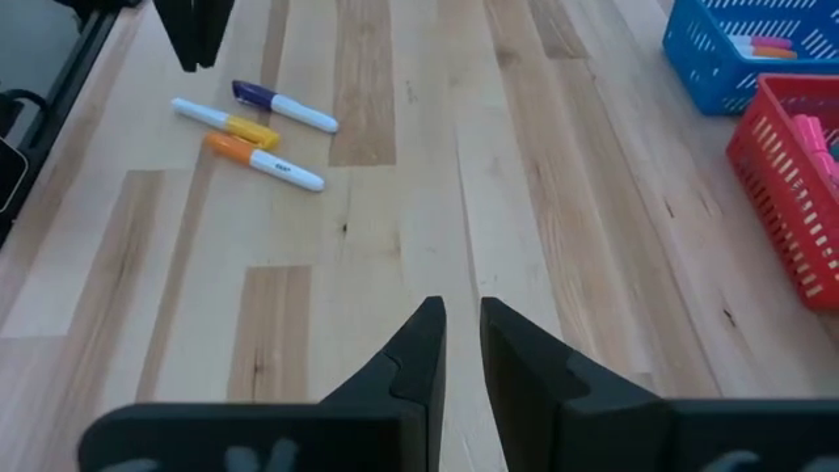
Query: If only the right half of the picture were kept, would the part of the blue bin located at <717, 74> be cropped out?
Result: No.
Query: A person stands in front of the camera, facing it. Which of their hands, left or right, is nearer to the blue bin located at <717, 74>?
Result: Left.
